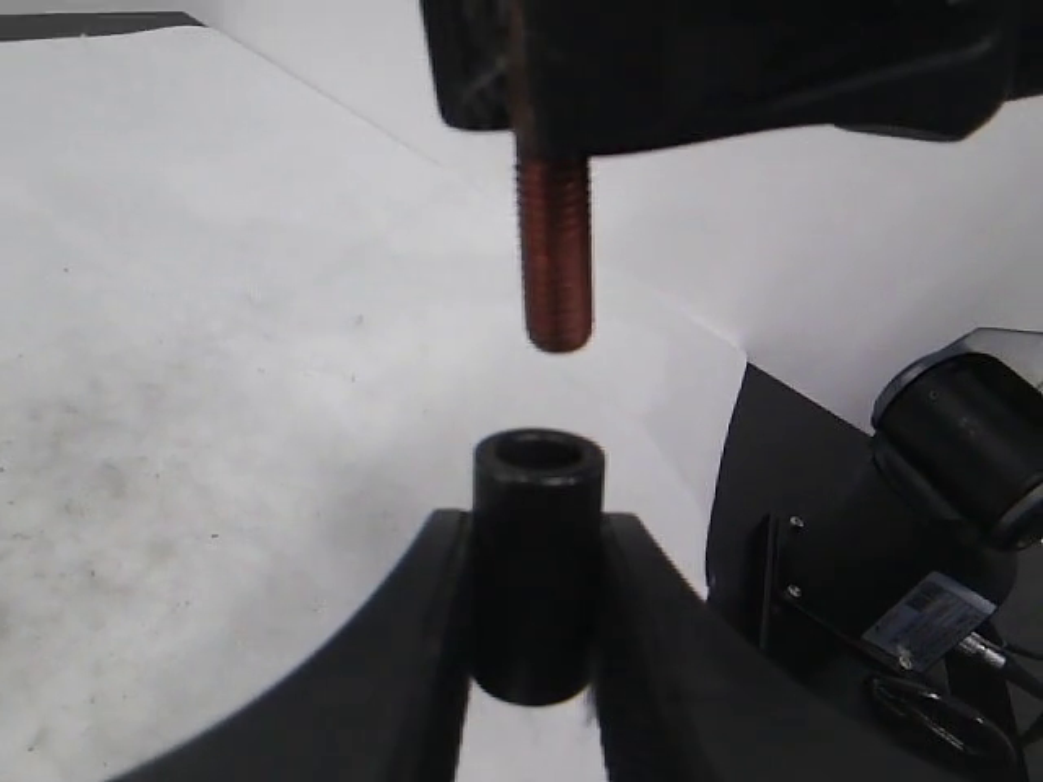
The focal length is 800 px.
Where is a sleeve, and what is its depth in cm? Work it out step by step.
Position in the image: (538, 554)
Edges: (533, 706), (538, 429)
Apparent size = √((538 − 533)² + (706 − 429)²) = 277 px
Actual size ≈ 3.8 cm
Distance from the camera = focal length × actual size ÷ apparent size = 800 × 3.8 ÷ 277 = 11.0 cm
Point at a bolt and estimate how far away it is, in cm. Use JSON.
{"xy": [558, 243], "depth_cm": 9.3}
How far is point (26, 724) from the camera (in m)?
0.245
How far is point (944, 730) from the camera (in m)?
0.415
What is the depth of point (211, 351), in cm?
41.5
